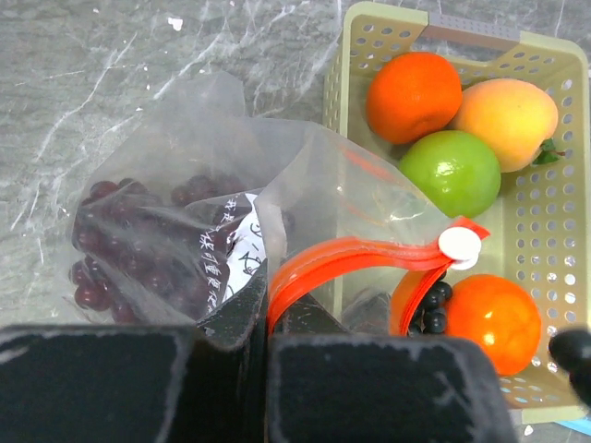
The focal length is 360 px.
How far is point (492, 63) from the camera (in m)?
0.305
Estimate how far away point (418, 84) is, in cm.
27.5
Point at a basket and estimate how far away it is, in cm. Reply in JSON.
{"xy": [536, 248], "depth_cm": 32.1}
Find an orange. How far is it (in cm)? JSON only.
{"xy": [416, 92], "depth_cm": 27.5}
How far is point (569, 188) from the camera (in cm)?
29.5
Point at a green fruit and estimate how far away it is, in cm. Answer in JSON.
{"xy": [450, 165], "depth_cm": 27.2}
